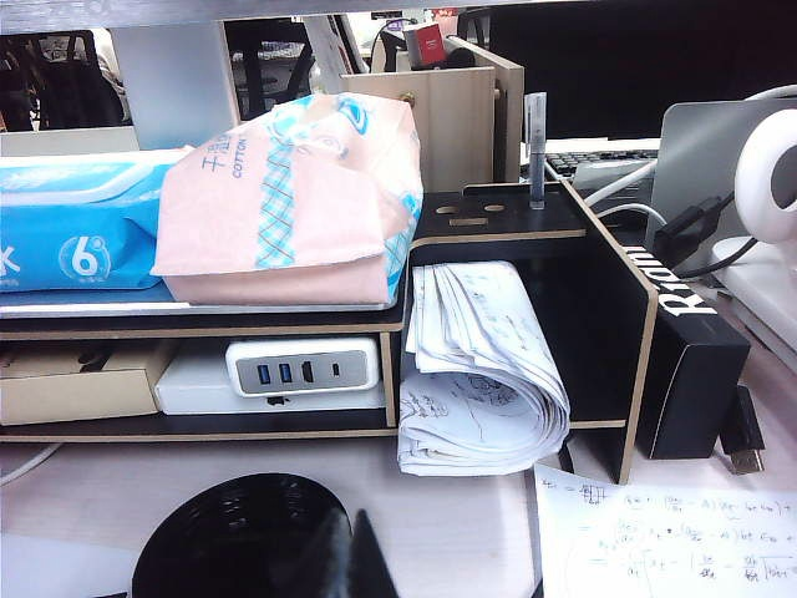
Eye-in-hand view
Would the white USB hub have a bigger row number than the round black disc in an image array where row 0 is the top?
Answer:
no
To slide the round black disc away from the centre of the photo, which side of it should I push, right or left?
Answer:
right
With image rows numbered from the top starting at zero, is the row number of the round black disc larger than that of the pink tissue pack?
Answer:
yes
